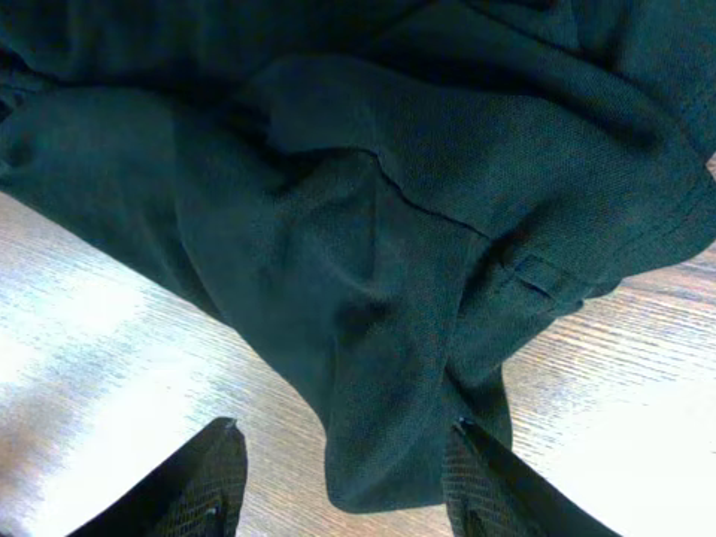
Prompt: Should you shift left or right to be lined up with the garment at pixel (376,299)?
Response: right

Prompt: Advance the TCP 7.2 cm along its approach direction: would it remain short of the garment at pixel (376,299)? Reply YES or NO.
Response: YES

